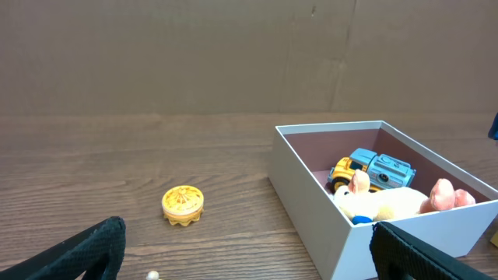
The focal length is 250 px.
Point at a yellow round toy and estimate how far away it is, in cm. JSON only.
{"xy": [182, 202], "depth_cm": 31.1}
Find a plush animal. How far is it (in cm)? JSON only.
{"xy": [400, 202], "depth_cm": 28.6}
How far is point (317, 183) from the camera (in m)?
0.259
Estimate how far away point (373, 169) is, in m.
0.342
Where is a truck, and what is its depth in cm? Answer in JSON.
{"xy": [391, 173], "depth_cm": 32.9}
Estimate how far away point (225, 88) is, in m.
0.591
